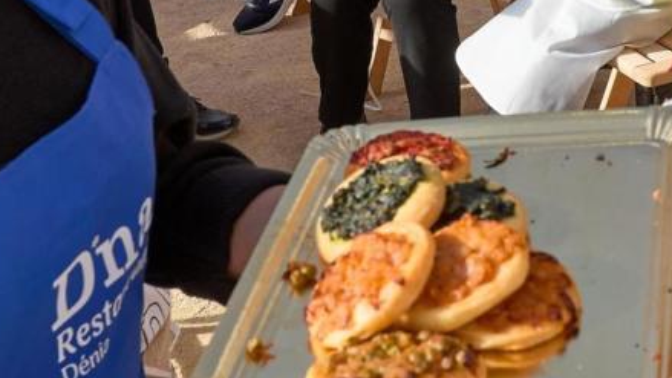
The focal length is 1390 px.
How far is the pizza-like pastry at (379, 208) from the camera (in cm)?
193.0
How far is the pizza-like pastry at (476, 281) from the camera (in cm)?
182.4
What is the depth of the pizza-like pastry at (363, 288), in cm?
178.9
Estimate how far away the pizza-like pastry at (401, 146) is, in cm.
203.5
